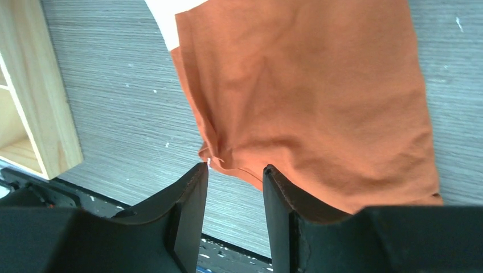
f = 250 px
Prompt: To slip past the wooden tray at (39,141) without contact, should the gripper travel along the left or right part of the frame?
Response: right

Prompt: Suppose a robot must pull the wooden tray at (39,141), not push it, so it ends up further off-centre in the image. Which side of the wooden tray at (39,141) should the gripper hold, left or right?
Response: left

